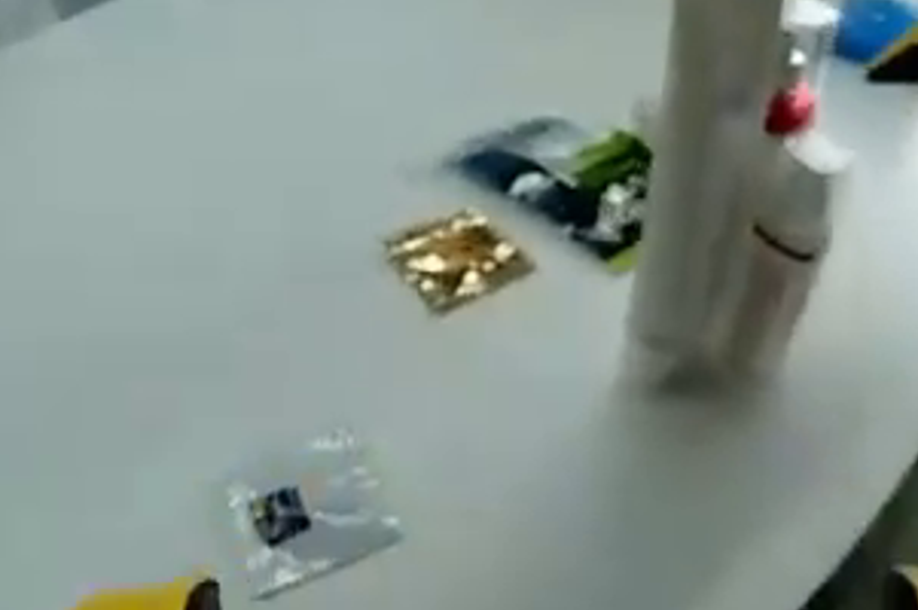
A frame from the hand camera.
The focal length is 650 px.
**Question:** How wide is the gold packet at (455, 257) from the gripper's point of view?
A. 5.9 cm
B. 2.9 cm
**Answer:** A

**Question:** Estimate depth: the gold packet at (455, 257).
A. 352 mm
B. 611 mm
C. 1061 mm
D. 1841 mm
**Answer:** A

